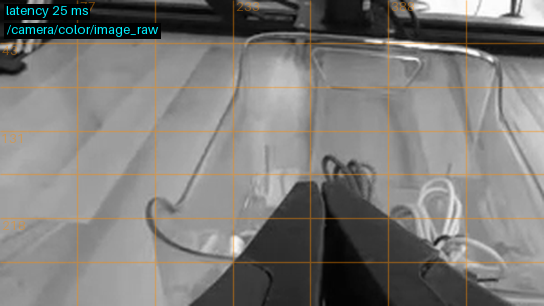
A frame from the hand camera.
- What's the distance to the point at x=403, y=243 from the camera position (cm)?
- 8.1 centimetres
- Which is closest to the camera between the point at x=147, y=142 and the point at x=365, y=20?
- the point at x=147, y=142
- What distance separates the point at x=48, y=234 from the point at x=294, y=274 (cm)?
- 34.8 centimetres
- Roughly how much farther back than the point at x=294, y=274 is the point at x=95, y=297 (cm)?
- 26.6 centimetres
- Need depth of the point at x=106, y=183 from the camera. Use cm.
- 43.9 centimetres
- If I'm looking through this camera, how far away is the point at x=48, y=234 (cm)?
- 38.5 centimetres
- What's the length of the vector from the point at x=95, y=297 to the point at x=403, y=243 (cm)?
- 28.9 centimetres
